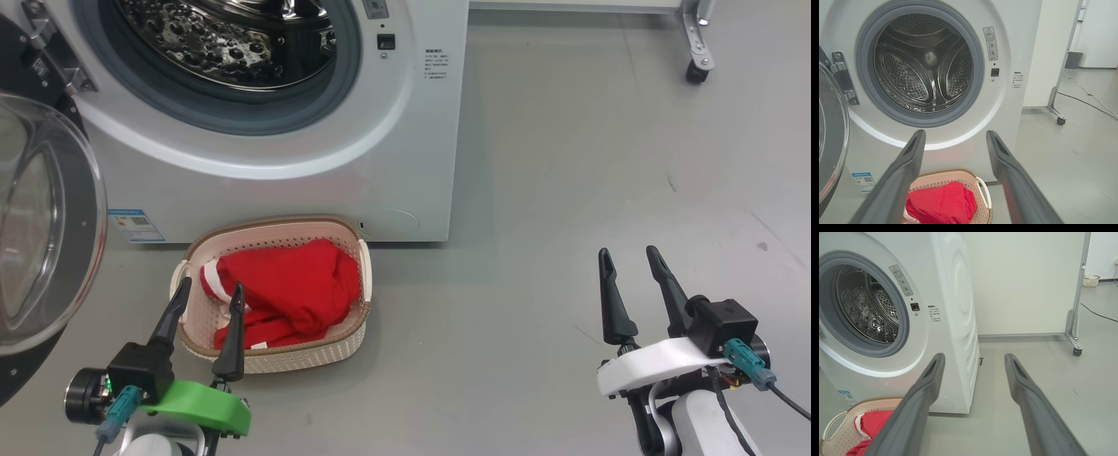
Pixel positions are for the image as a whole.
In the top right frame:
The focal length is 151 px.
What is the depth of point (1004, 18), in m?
0.342
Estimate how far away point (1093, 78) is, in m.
2.180
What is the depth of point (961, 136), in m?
0.496
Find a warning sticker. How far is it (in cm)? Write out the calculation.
Location: (989, 43)
Opposite edges: (988, 27), (994, 60)
Size in pixels = √((994 - 988)² + (60 - 27)²) = 34 px
Actual size ≈ 7.9 cm
Distance = focal length · actual size / size in pixels = 151 · 7.9 / 34 = 35.1 cm
